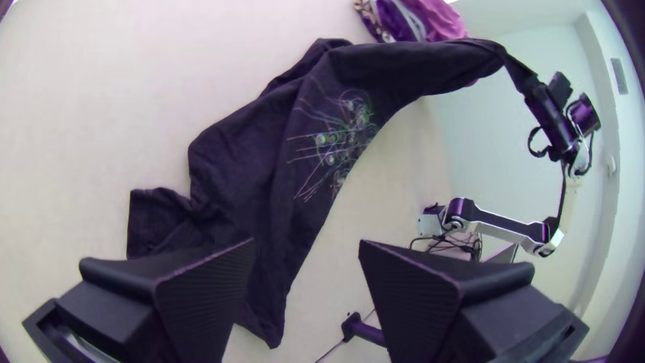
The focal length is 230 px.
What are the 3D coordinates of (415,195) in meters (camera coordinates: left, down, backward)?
(-0.276, 0.024, -0.541)

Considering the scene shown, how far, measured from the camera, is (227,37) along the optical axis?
10.23 inches

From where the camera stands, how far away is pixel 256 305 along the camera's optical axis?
262 mm

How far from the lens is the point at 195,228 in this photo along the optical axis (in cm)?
23.1

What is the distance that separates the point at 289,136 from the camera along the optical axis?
0.938 ft

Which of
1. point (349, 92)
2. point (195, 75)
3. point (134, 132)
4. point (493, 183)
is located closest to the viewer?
point (134, 132)

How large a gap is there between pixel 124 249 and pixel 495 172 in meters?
1.031

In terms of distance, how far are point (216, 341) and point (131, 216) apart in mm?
192

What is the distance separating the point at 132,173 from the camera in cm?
19.1

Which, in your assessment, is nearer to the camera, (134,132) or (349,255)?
(134,132)

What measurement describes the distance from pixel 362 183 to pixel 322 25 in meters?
0.318

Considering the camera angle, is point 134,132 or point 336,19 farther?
point 336,19

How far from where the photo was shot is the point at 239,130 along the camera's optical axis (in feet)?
0.832

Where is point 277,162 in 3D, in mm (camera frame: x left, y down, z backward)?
(35, -28, -279)

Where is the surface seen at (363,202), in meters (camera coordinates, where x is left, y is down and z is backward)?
(-0.103, 0.029, -0.406)

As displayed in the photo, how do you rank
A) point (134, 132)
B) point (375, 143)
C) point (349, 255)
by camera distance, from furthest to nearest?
point (375, 143), point (349, 255), point (134, 132)

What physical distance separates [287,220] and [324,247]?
9.3 centimetres

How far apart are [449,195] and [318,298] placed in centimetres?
65.6

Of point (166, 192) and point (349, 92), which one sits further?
point (349, 92)

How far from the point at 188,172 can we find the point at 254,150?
0.265 feet

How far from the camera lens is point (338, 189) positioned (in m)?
0.346

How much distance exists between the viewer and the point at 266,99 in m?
0.270

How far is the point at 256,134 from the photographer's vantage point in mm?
267
